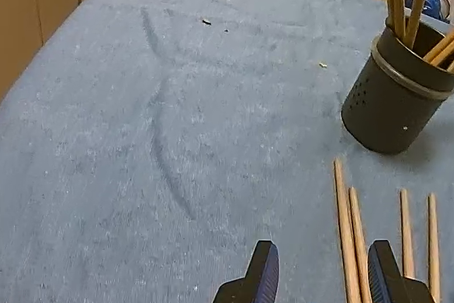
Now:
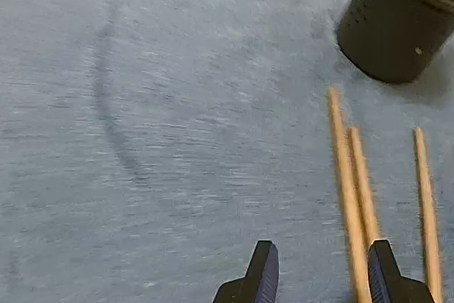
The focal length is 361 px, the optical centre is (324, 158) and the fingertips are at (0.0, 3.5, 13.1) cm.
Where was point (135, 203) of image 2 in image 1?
[187, 231]
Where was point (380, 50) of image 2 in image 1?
[375, 127]
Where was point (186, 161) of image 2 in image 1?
[225, 204]
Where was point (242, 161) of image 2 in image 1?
[267, 208]
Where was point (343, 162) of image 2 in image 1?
[343, 212]
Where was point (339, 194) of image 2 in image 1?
[340, 236]
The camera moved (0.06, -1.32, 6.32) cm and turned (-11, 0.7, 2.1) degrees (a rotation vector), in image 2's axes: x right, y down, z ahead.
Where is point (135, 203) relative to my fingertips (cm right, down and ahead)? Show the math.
Same point in image 1: (187, 231)
Lens distortion: too large to triangulate
Estimated depth ≈ 15.0 cm
Right of the camera ≈ -8.8 cm
Down from the camera ≈ 2.1 cm
From the fingertips = (right, down, depth) − fingertips = (-8.8, 2.1, 15.0) − (0.0, 3.5, 13.1) = (-8.8, -1.4, 1.9) cm
Would the fingertips close on that exact spot? no
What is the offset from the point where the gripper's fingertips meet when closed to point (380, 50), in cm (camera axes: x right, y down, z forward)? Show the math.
Same point in image 1: (375, 127)
Lens distortion: too large to triangulate
Estimated depth ≈ 23.2 cm
Right of the camera ≈ 3.8 cm
Down from the camera ≈ -7.2 cm
From the fingertips = (right, down, depth) − fingertips = (3.8, -7.2, 23.2) − (0.0, 3.5, 13.1) = (3.8, -10.7, 10.1) cm
Would the fingertips close on that exact spot? no
